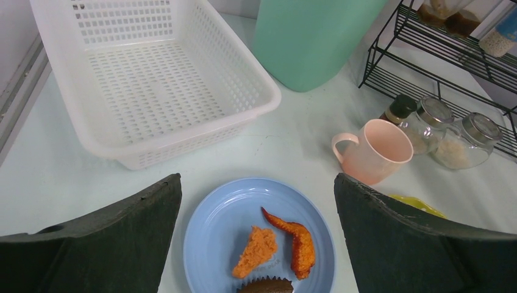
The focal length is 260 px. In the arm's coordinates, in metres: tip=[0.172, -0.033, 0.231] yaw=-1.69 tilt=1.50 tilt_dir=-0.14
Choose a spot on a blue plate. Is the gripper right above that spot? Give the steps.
Blue plate: pixel (227, 213)
Where the gripper would land: (216, 265)
Offset right in the picture ≈ 0.008 m
Offset up in the picture ≈ 0.068 m
Picture right, in the arm's axes = (cos(yaw), sin(yaw)) = (cos(-1.69), sin(-1.69)) = (-0.119, -0.993)
Picture up, in the arm's axes = (-sin(yaw), cos(yaw)) = (0.993, -0.119)
Move = offset right * picture right + offset up * picture up = 0.008 * (-0.119, -0.993) + 0.068 * (0.993, -0.119) = (0.067, -0.016) m
New position = tip + move = (0.172, -0.033) + (0.067, -0.016) = (0.239, -0.049) m
Length of the move = sqrt(0.067^2 + (-0.016)^2) = 0.069 m
Lined up (within 0.02 m)? 0.069 >= 0.02, so no
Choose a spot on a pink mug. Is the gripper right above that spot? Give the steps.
Pink mug: pixel (365, 155)
Where the gripper would land: (216, 265)
Offset right in the picture ≈ 0.210 m
Offset up in the picture ≈ 0.157 m
Picture right, in the arm's axes = (cos(yaw), sin(yaw)) = (cos(-1.69), sin(-1.69)) = (-0.119, -0.993)
Picture up, in the arm's axes = (-sin(yaw), cos(yaw)) = (0.993, -0.119)
Move = offset right * picture right + offset up * picture up = 0.210 * (-0.119, -0.993) + 0.157 * (0.993, -0.119) = (0.131, -0.227) m
New position = tip + move = (0.172, -0.033) + (0.131, -0.227) = (0.303, -0.260) m
Length of the move = sqrt(0.131^2 + (-0.227)^2) = 0.262 m
Lined up (within 0.02 m)? 0.262 >= 0.02, so no
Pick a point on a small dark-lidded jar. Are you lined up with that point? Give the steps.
Small dark-lidded jar: pixel (403, 107)
Where the gripper would land: (216, 265)
Offset right in the picture ≈ 0.296 m
Offset up in the picture ≈ 0.257 m
Picture right, in the arm's axes = (cos(yaw), sin(yaw)) = (cos(-1.69), sin(-1.69)) = (-0.119, -0.993)
Picture up, in the arm's axes = (-sin(yaw), cos(yaw)) = (0.993, -0.119)
Move = offset right * picture right + offset up * picture up = 0.296 * (-0.119, -0.993) + 0.257 * (0.993, -0.119) = (0.220, -0.325) m
New position = tip + move = (0.172, -0.033) + (0.220, -0.325) = (0.392, -0.358) m
Length of the move = sqrt(0.220^2 + (-0.325)^2) = 0.392 m
Lined up (within 0.02 m)? 0.392 >= 0.02, so no
